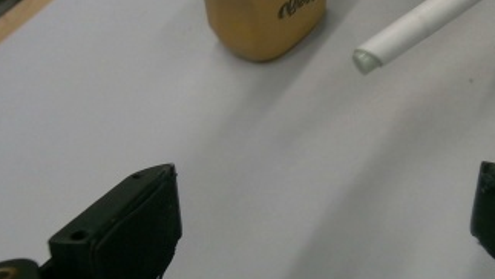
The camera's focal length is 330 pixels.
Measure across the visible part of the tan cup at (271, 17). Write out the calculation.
True span ≈ 7.5 cm
Edges: (207, 17), (321, 17)
Span in pixels = 321 - 207 = 114 px
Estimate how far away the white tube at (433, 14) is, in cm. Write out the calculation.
True span ≈ 1.2 cm
Edges: (424, 1), (441, 27)
Span in pixels = √((441 - 424)² + (27 - 1)²) = 31 px
Distance = focal length · true span / span in pixels = 330 · 1.2 / 31 = 12.8 cm
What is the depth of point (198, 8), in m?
0.276
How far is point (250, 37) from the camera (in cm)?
20.6
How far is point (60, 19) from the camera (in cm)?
31.0
